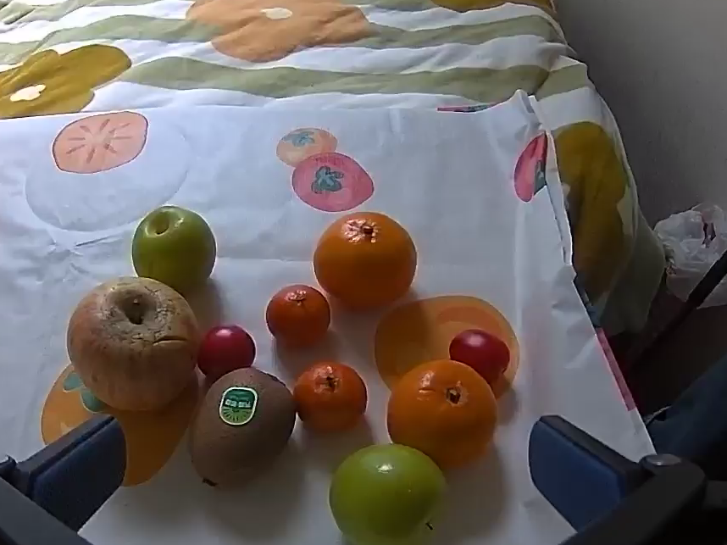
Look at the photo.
Grasp planning: width of the kiwi? Report lengths in mm. No need to be exact. Just the number.

47

